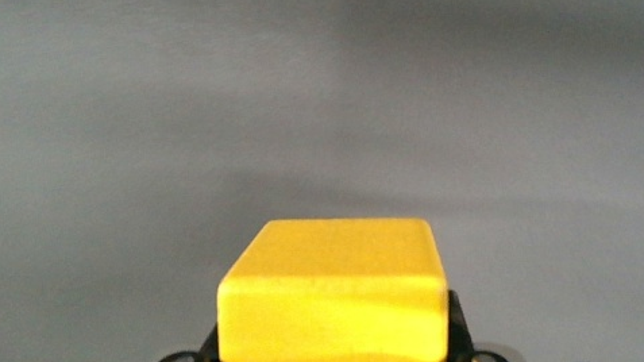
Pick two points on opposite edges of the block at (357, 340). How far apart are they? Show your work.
Actual size: about 4.8 cm
Endpoints: (220, 340), (446, 340)
Apparent size = 446 - 220 = 226 px
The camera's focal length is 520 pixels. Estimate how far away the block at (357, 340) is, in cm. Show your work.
Distance = focal length * actual size / apparent size = 520 * 4.8 / 226 = 11.0 cm
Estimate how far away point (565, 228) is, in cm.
31.1
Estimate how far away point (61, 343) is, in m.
0.34
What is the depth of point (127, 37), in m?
0.30
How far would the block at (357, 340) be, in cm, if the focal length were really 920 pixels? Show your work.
Distance = focal length * actual size / apparent size = 920 * 4.8 / 226 = 19.5 cm
